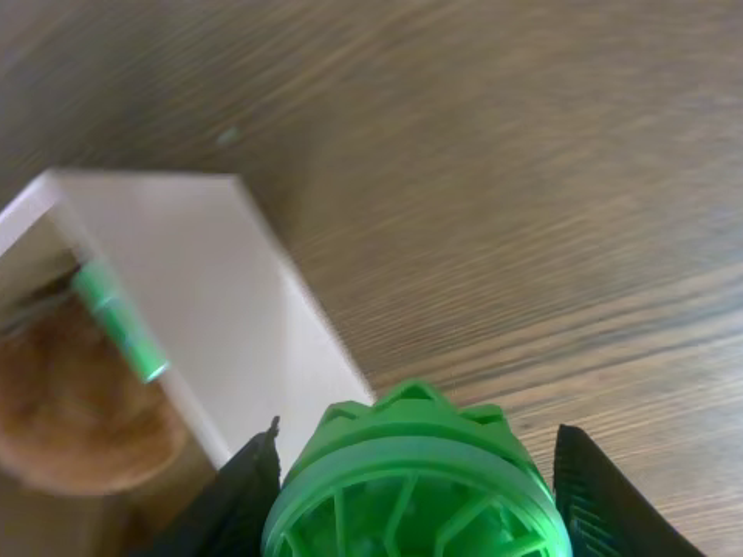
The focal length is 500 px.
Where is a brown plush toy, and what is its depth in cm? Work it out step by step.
Position in the image: (79, 427)
Edges: (4, 470), (123, 357)
Apparent size = sqrt((123 - 4)^2 + (470 - 357)^2) = 164 px
Actual size: about 7.0 cm
Distance from the camera = focal length * actual size / apparent size = 500 * 7.0 / 164 = 21.3 cm
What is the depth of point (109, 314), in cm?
21.5
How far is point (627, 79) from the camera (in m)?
0.20
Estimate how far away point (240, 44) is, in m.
0.24
